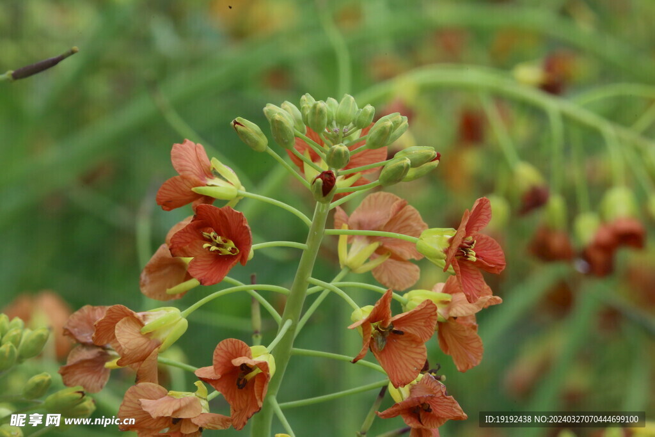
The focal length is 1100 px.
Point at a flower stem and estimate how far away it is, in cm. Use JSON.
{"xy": [333, 395], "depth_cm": 21.0}
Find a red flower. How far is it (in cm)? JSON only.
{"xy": [473, 251], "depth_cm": 20.2}
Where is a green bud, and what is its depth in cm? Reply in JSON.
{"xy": [64, 400], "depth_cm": 21.2}
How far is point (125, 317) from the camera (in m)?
0.197
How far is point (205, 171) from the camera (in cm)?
20.9
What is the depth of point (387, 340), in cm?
19.3
